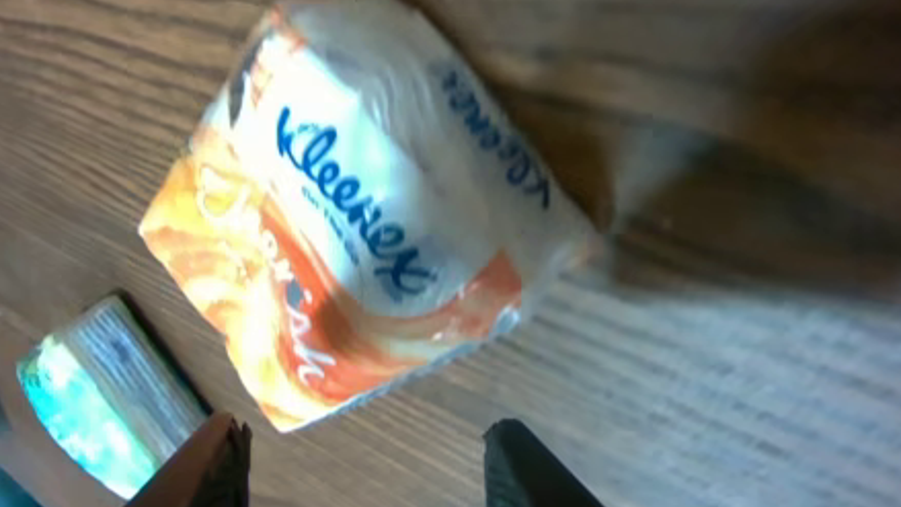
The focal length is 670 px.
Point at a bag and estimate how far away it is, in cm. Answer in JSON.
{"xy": [364, 226], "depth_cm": 8.3}
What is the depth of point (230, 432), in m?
0.086
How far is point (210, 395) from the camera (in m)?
0.214
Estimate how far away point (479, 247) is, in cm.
8.5
